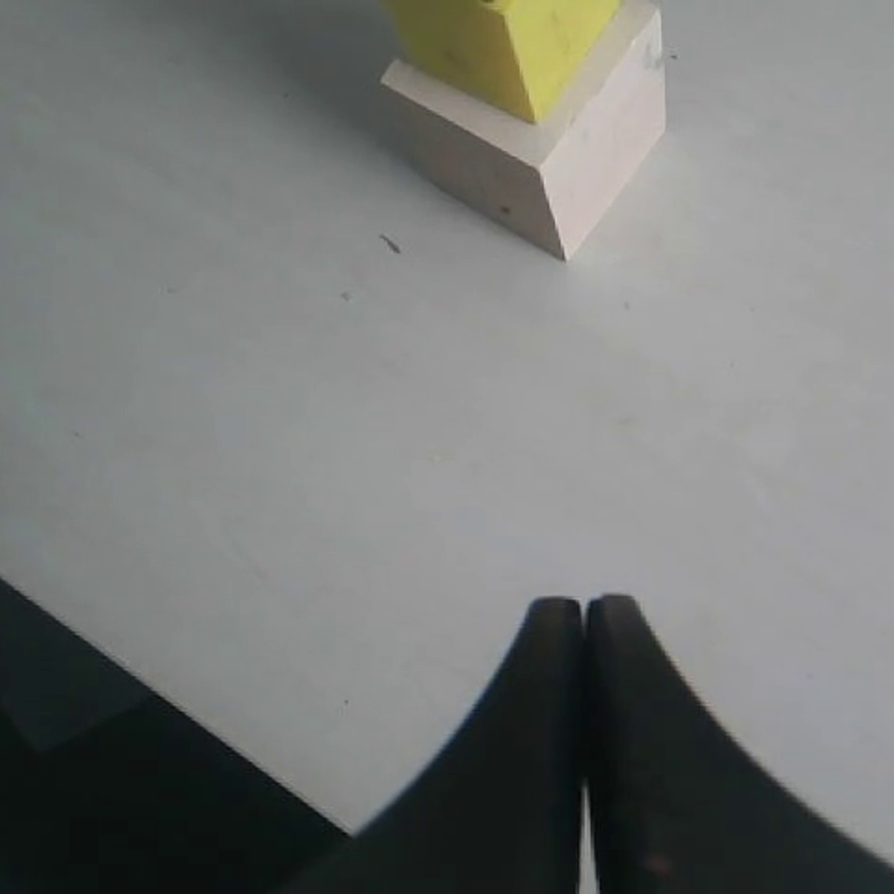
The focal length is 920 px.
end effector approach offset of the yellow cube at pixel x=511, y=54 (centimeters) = 22.8
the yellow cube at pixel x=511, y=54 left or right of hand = left
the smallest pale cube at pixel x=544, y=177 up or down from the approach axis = up
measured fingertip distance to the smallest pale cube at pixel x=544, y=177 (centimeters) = 25.7
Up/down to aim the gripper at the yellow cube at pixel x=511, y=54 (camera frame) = up
